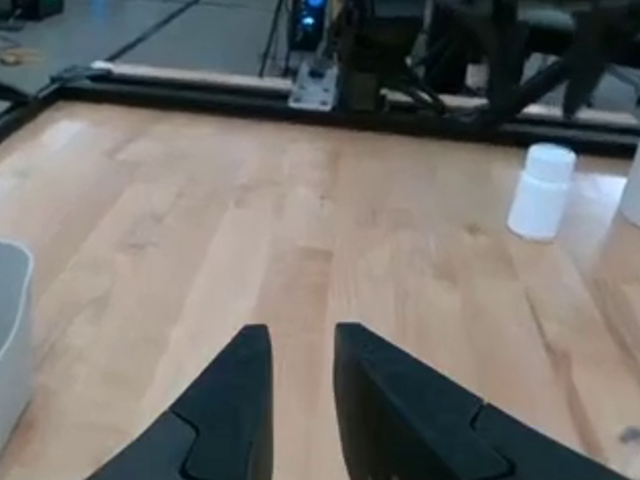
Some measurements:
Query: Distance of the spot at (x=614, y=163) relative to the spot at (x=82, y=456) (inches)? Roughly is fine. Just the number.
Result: 26
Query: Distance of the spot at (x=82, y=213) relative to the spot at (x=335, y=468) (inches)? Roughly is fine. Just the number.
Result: 13
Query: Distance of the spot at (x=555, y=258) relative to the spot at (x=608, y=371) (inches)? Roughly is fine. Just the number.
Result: 6
